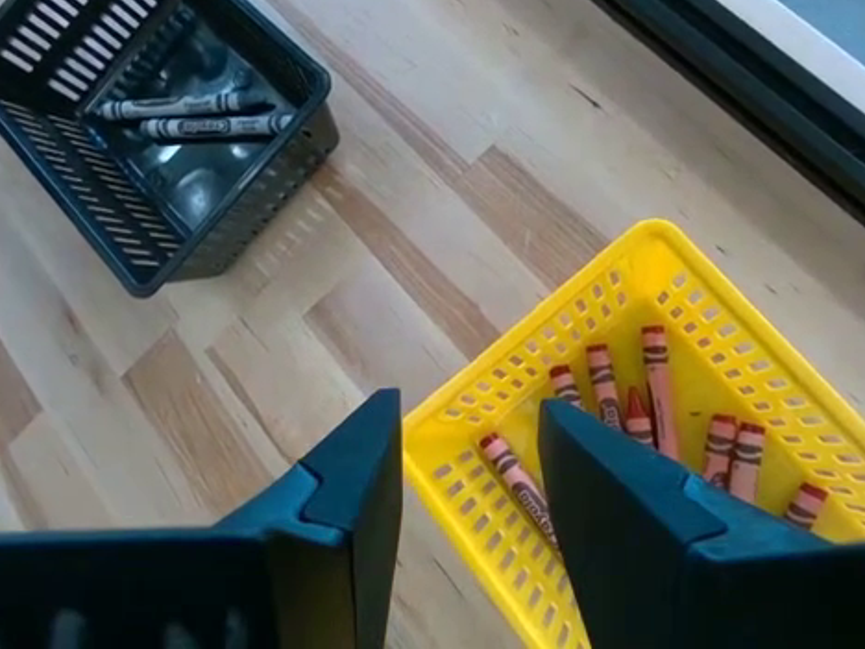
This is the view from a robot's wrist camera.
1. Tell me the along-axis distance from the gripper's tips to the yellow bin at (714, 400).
Estimated 9.9 centimeters.
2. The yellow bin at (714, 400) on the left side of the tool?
no
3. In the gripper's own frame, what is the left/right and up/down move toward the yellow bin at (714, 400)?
Go 9.3 centimeters right and 5.0 centimeters down.
